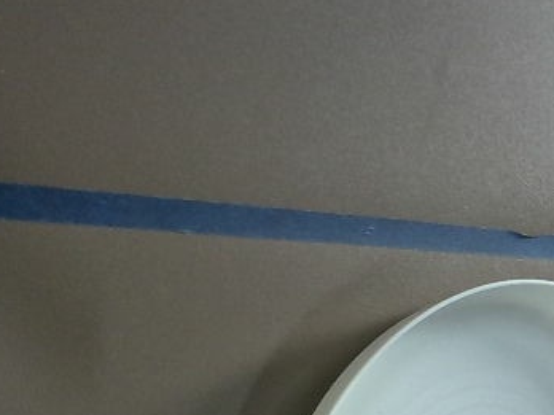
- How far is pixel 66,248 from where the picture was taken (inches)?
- 7.8 in
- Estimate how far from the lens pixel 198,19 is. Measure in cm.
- 21.7 cm
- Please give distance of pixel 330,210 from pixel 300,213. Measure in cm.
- 1.1 cm
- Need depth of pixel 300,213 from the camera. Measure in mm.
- 232 mm
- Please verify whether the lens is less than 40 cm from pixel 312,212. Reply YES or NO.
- YES
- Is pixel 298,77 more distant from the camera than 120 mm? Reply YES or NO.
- YES
